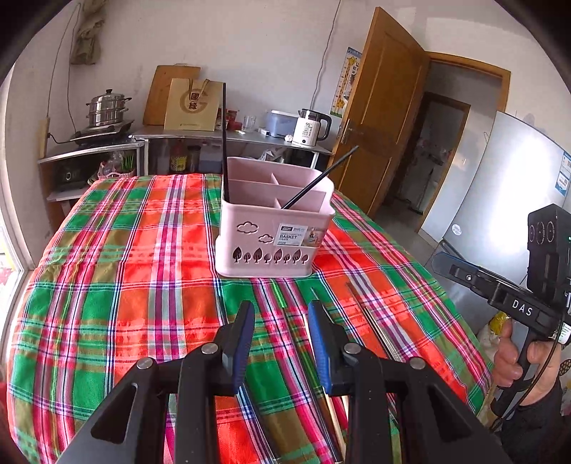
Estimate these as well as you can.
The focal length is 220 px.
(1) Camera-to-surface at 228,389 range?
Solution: 6.3 cm.
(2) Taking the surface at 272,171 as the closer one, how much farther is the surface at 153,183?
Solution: 14.1 cm.
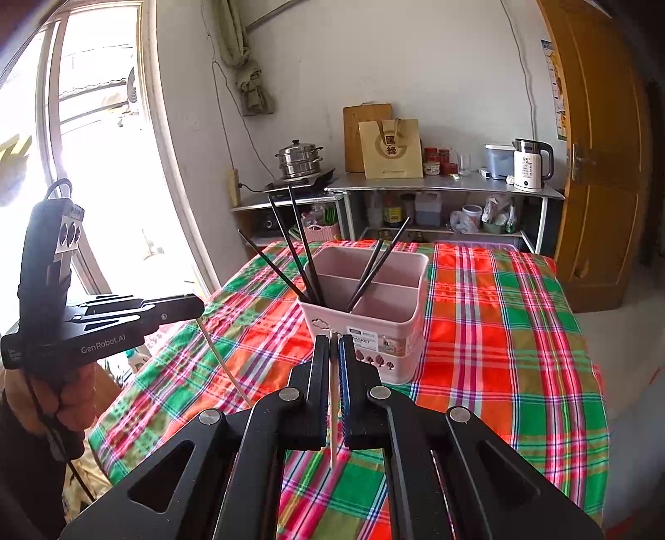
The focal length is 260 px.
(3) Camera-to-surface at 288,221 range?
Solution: 155.0 cm.
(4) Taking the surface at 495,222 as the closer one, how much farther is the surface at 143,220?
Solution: 164.8 cm.
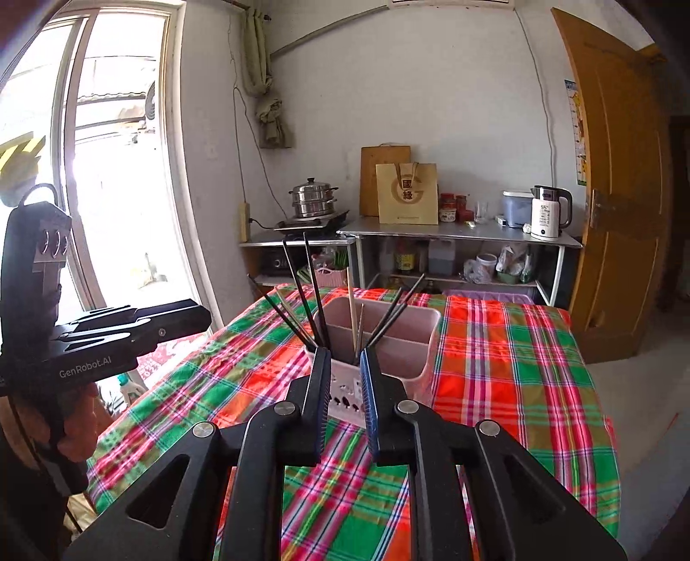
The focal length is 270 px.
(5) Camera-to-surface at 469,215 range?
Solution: 132.5 cm.
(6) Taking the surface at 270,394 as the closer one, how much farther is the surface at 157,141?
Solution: 65.2 cm.
